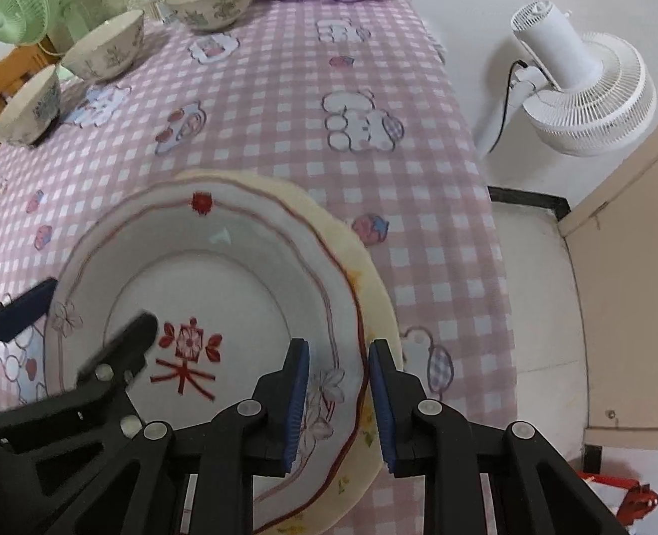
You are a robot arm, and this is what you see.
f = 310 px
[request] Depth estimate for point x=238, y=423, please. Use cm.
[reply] 7.0 cm.
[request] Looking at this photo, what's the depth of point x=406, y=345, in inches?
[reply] Depth: 6.8 in.
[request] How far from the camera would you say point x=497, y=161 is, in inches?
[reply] Depth: 33.3 in.
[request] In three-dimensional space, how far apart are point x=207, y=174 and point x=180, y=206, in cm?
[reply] It's about 2.3 cm.
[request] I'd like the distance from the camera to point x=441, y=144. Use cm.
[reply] Roughly 22.5 cm.
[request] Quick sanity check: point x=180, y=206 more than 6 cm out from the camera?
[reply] yes
